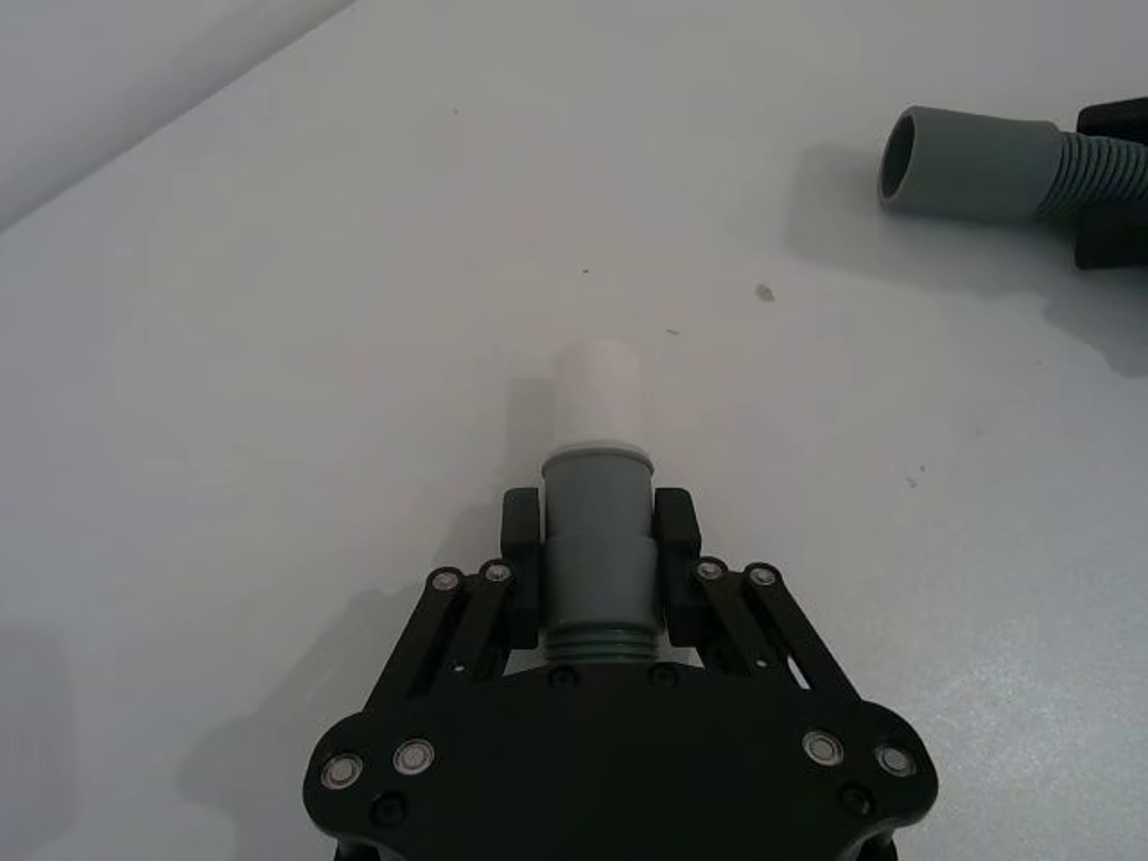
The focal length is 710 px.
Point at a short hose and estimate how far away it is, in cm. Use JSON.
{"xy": [592, 483], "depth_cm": 15.0}
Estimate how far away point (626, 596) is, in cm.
14.1
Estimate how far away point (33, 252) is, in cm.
17.5
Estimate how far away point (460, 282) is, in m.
0.196
